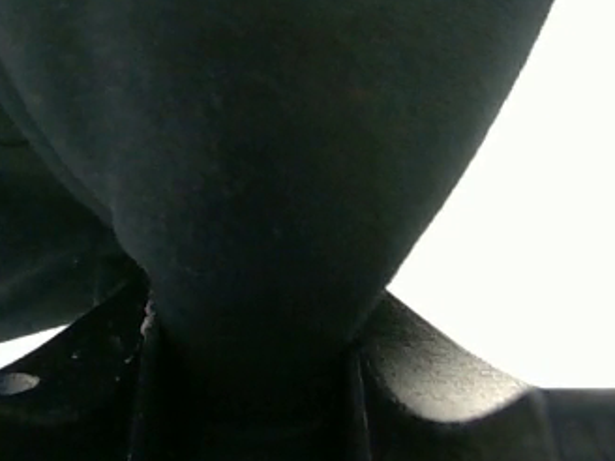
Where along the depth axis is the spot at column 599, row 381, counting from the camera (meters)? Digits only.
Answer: 0.191
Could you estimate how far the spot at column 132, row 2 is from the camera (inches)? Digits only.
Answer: 3.1
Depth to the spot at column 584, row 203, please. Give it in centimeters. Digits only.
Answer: 15.9
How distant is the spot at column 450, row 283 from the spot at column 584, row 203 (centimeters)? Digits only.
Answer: 3.4
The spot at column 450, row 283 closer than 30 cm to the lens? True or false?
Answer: true
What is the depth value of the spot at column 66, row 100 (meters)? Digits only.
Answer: 0.090
